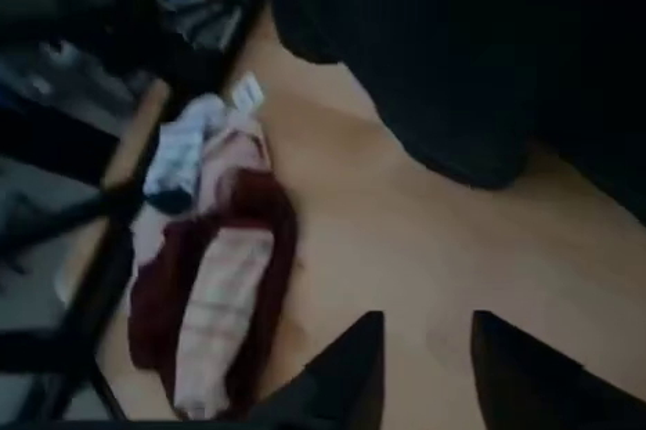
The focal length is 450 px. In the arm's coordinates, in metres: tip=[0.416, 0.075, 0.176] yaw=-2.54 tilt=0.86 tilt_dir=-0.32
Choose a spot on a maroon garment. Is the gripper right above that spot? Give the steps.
Maroon garment: at (260, 208)
Spot straight below the gripper: (585, 358)
Gap right in the image: about -0.242 m
Gap up in the image: about 0.132 m
Image right, in the arm's axes = (cos(yaw), sin(yaw)) = (cos(-2.54), sin(-2.54)) = (-0.824, -0.566)
Image up, in the arm's axes = (-sin(yaw), cos(yaw)) = (0.566, -0.824)
Move = gap right * image right + gap up * image up = -0.242 * (-0.824, -0.566) + 0.132 * (0.566, -0.824) = (0.274, 0.028) m
New position = tip + move = (0.416, 0.075) + (0.274, 0.028) = (0.690, 0.103) m
Distance to move = sqrt(0.274^2 + 0.028^2) = 0.275 m
Lined up (within 0.02 m)? 0.275 >= 0.02, so no
